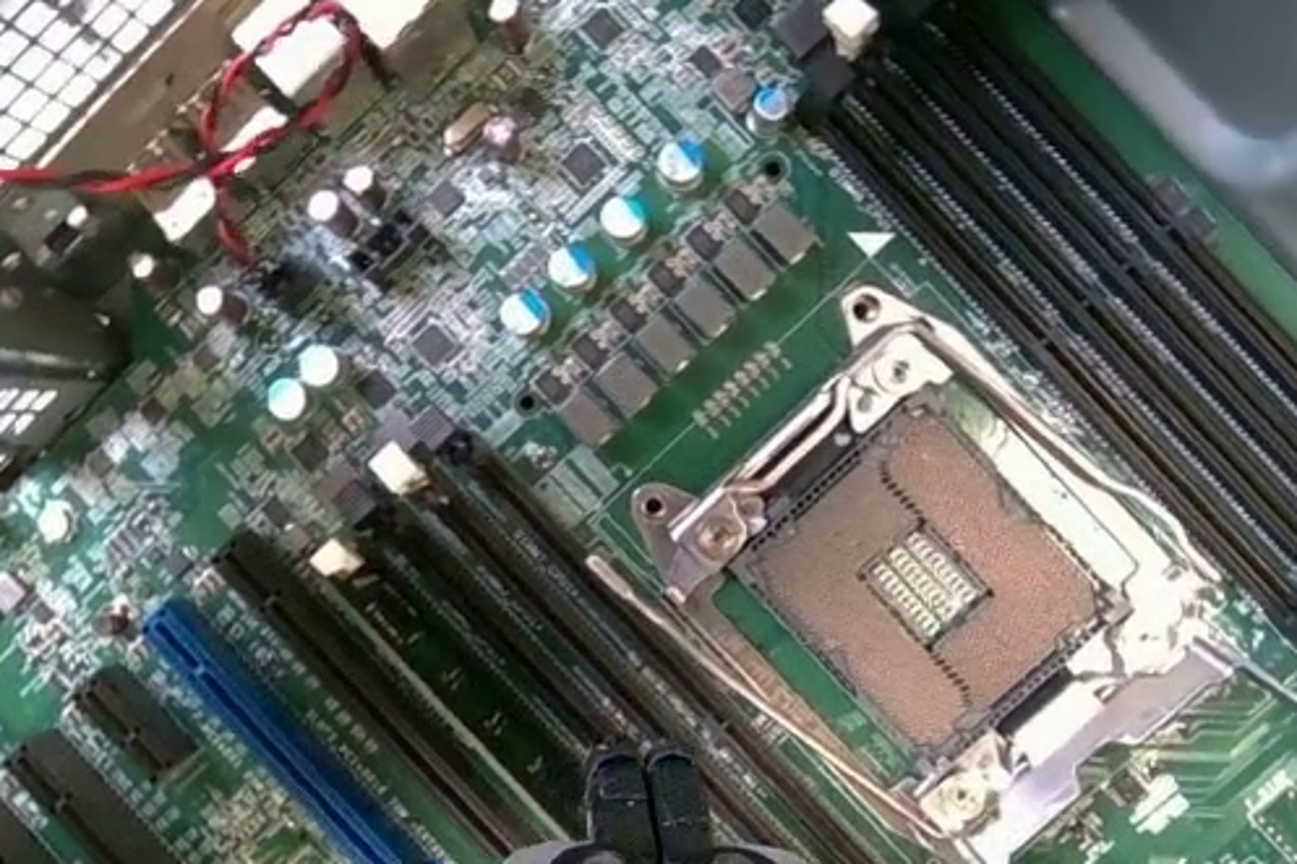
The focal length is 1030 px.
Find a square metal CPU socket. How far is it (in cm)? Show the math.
Pixel: (909, 567)
Edge pixels: (822, 476), (1034, 689)
Span in the image = sqrt((1034 - 822)**2 + (689 - 476)**2) = 301 px
True span ~ 5.8 cm
Depth = focal length * true span / span in the image = 1030 * 5.8 / 301 = 19.8 cm
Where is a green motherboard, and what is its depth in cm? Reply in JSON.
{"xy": [1227, 841], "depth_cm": 20.0}
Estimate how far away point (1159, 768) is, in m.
0.200
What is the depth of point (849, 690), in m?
0.203
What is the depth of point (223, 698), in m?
0.203
